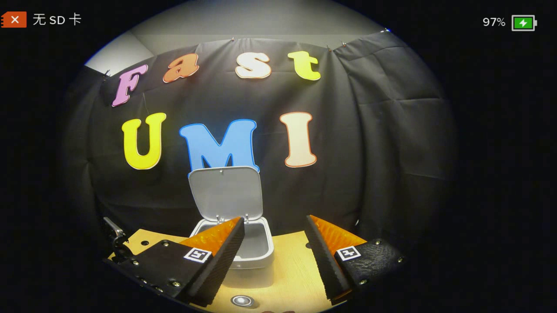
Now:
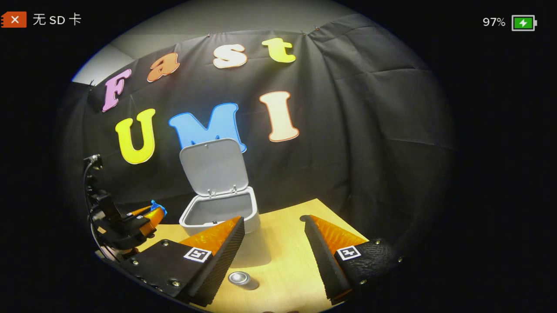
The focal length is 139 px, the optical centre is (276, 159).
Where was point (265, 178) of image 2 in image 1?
[276, 202]
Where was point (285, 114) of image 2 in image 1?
[304, 137]
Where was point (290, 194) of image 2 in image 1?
[298, 221]
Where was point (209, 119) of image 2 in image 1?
[224, 135]
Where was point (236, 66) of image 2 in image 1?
[259, 78]
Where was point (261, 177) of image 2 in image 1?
[272, 201]
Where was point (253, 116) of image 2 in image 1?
[271, 137]
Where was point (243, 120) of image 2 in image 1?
[260, 140]
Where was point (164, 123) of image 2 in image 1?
[175, 131]
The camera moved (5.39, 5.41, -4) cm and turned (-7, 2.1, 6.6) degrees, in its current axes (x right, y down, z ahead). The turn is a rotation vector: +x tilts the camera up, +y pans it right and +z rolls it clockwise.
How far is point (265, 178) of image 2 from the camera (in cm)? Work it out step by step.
Same point in image 1: (276, 202)
Lens distortion: too large to triangulate
Depth ≈ 74.4 cm
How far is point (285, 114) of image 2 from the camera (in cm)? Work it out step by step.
Same point in image 1: (304, 137)
Lens distortion: too large to triangulate
Depth ≈ 70.8 cm
